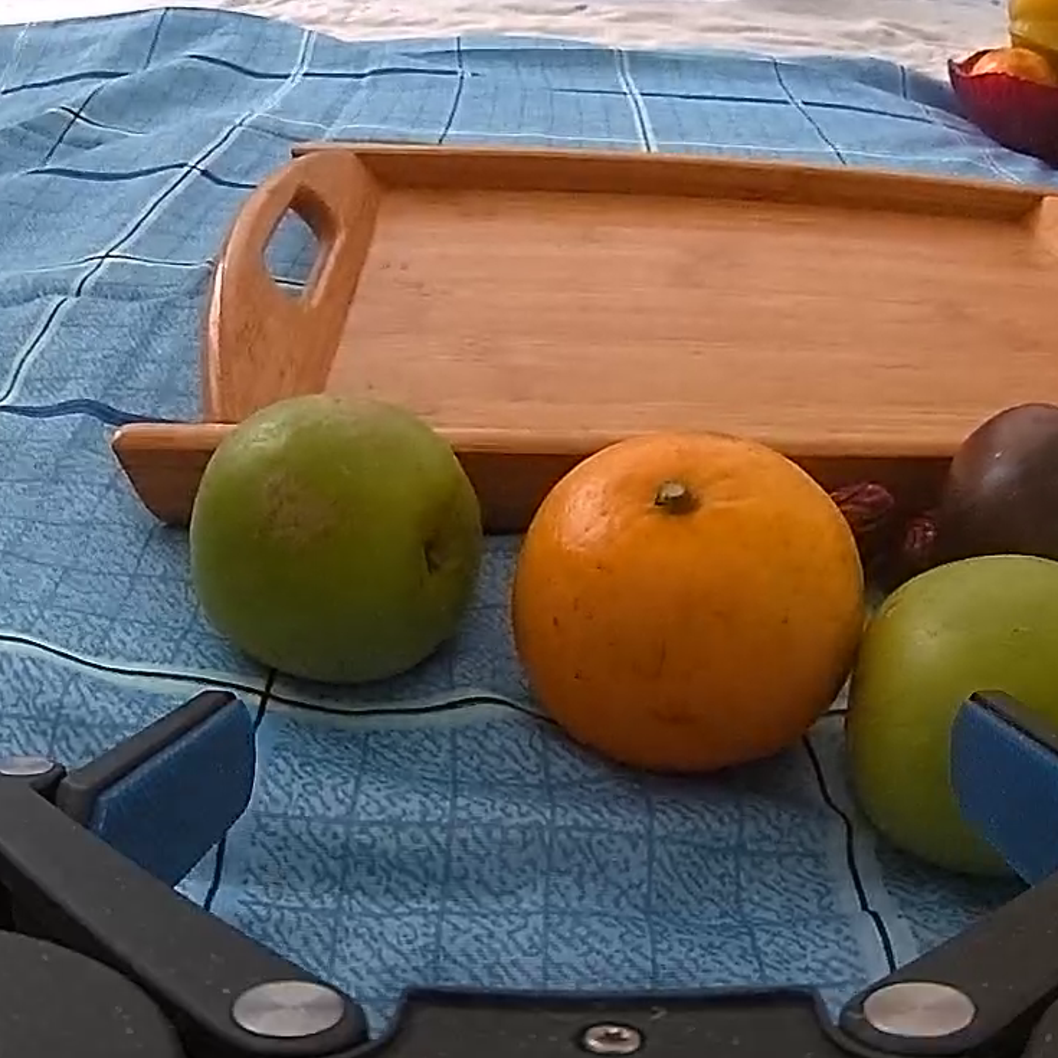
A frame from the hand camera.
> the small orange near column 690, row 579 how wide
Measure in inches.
About 2.5 inches across.
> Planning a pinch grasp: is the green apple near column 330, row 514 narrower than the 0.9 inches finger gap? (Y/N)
N.
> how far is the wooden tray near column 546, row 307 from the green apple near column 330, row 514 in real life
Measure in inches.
About 7.1 inches.
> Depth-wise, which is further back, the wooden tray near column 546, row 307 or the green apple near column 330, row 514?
the wooden tray
